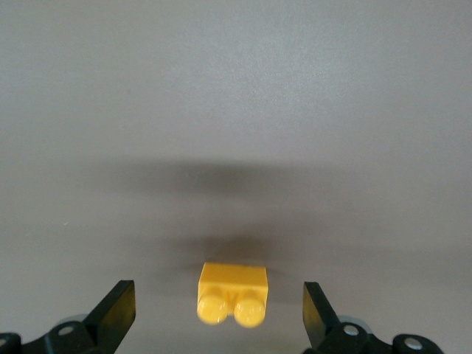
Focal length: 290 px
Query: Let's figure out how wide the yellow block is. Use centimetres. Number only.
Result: 6.0
